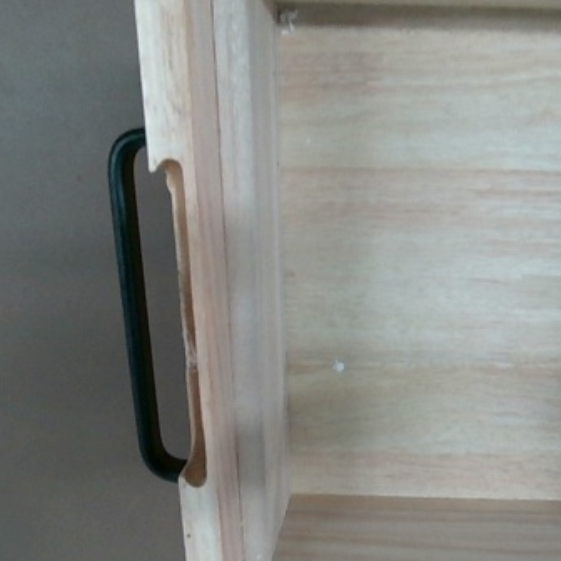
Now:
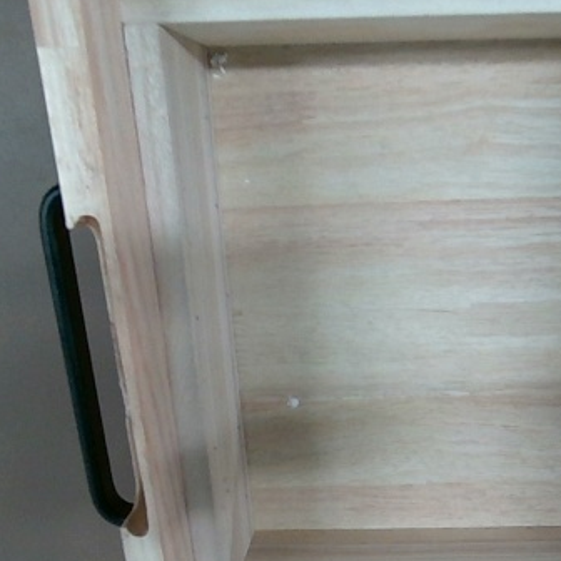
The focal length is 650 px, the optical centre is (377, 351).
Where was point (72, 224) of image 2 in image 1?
[154, 167]
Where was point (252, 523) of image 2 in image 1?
[290, 486]
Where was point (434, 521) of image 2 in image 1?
[470, 492]
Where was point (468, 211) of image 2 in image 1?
[526, 182]
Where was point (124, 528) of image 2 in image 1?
[181, 479]
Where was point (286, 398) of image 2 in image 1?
[332, 361]
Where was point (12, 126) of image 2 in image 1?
[50, 81]
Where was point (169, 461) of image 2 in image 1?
[228, 414]
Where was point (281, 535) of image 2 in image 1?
[317, 498]
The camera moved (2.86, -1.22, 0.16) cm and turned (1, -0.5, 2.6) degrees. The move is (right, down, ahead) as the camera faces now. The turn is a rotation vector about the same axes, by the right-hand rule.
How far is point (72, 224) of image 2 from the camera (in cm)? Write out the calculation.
Same point in image 1: (154, 167)
Lens distortion: small
Corrected for the turn = (154, 167) rotated by (-1, 0.5, -2.6) degrees = (154, 190)
Parallax in x = 154 - 72 = 82 px
Pixels from centre = 154 - 377 = -223 px
Depth = (focal length · move right - pixels from centre · move ahead) / parallax = (650 · 2.86 - (-223) · 0.16) / 82 = (1859 - (-35.68)) / 82 = 1894.68 / 82 = 23.1 cm
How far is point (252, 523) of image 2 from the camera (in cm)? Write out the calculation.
Same point in image 1: (290, 486)
Lens distortion: small
Corrected for the turn = (290, 486) rotated by (-1, 0.5, -2.6) degrees = (302, 501)
Parallax in x = 302 - 252 = 50 px
Pixels from centre = 302 - 377 = -75 px
Depth = (focal length · move right - pixels from centre · move ahead) / parallax = (650 · 2.86 - (-75) · 0.16) / 50 = (1859 - (-12)) / 50 = 1871 / 50 = 37.4 cm
